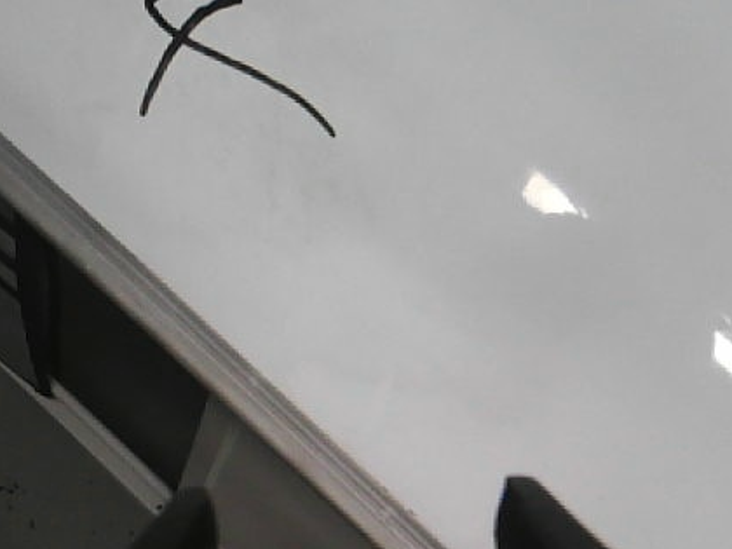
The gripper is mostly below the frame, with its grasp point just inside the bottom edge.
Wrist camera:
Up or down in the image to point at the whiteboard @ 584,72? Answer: The answer is up.
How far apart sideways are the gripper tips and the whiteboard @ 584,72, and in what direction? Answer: Just about 74 millimeters right.
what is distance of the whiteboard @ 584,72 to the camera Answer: Approximately 281 millimeters.
